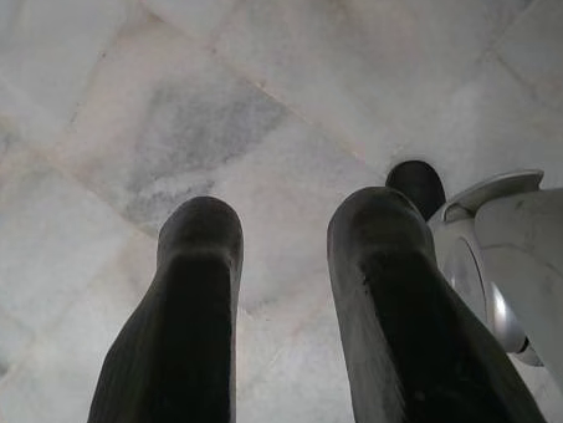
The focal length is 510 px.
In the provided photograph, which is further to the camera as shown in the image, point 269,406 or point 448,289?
point 269,406

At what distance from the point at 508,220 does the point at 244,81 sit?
1.377ft

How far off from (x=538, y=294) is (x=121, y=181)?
1.717 ft

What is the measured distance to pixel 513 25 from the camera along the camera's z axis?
55.8 centimetres

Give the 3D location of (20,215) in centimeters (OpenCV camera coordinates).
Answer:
(-34.4, 0.6, 64.7)

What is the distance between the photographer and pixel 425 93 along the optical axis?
57.3 cm

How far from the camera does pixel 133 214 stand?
62.7cm

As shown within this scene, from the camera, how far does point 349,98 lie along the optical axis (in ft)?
1.91

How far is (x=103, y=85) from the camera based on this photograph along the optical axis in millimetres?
613

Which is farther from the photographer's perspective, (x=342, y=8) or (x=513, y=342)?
(x=342, y=8)

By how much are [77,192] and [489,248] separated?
1.734 feet

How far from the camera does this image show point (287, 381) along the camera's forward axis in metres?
0.63

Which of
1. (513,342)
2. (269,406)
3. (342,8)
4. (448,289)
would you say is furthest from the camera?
(269,406)

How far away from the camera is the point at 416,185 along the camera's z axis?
0.57 metres

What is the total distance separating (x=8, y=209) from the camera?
648 millimetres

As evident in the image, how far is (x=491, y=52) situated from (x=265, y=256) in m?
0.34

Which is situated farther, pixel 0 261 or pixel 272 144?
pixel 0 261

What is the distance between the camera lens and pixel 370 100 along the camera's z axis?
22.83 inches

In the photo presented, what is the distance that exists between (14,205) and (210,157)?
10.82 inches

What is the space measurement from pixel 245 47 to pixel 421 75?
20.3cm

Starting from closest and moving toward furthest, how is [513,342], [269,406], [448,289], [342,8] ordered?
[448,289] → [513,342] → [342,8] → [269,406]

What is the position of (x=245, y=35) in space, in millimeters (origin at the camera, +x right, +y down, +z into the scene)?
(-43, -206, 588)

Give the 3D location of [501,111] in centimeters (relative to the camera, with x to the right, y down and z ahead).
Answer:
(24.0, -11.0, 56.7)
